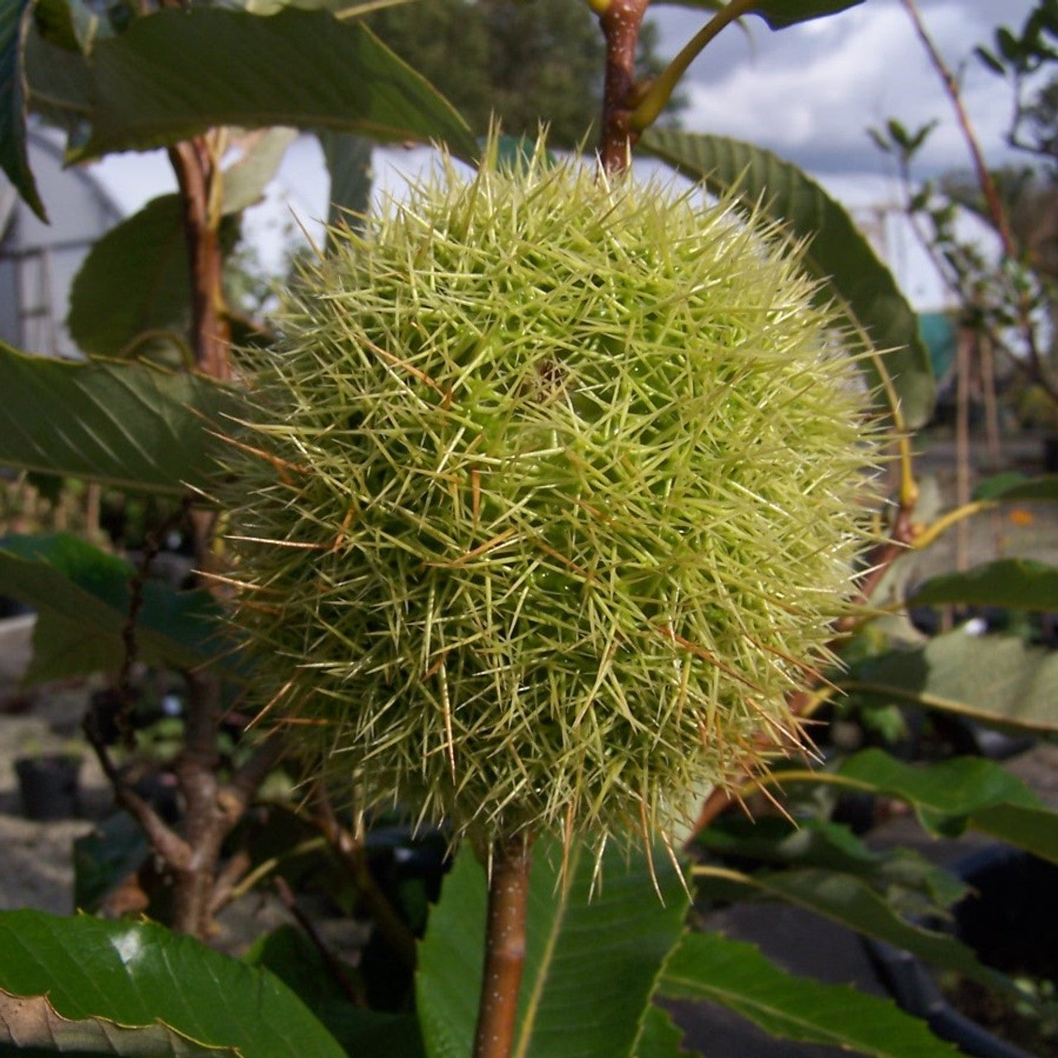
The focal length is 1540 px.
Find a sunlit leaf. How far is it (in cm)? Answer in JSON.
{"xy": [819, 257], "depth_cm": 26.0}
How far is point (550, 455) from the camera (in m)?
0.181
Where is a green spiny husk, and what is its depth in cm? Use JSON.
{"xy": [544, 499], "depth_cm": 18.2}
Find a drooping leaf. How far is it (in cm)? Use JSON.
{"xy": [258, 83], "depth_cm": 23.4}
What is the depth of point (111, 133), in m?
0.247
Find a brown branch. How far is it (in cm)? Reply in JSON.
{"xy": [203, 254], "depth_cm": 27.4}
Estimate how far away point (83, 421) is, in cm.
22.2
